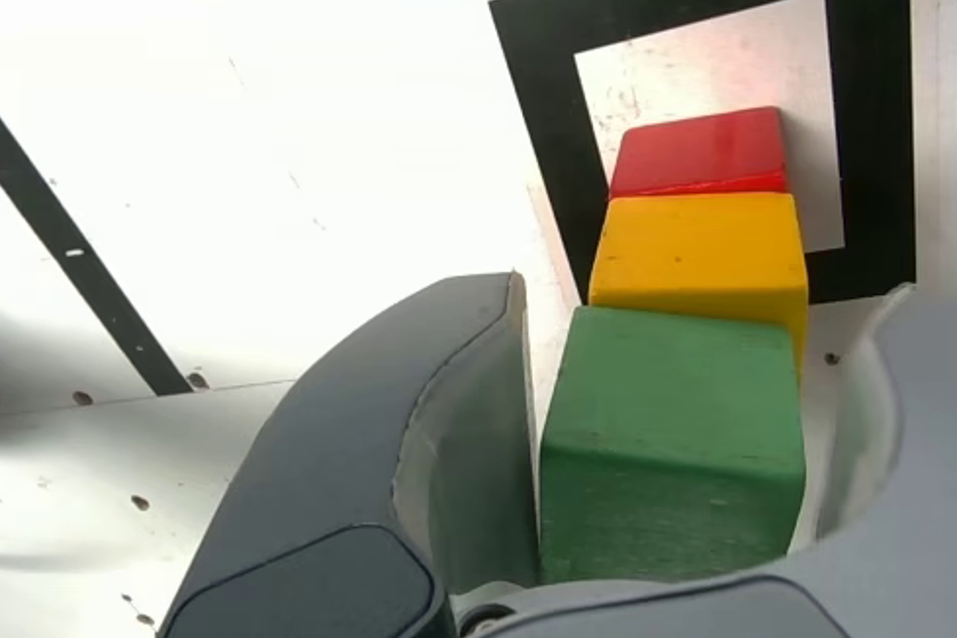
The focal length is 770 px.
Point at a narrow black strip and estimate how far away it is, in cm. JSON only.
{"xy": [134, 331], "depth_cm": 29.7}
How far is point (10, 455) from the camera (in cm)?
36.8
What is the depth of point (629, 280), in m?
0.147
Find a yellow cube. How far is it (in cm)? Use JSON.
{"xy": [693, 253], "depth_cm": 15.1}
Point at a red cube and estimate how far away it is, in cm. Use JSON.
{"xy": [729, 153], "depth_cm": 18.1}
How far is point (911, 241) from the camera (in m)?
0.210
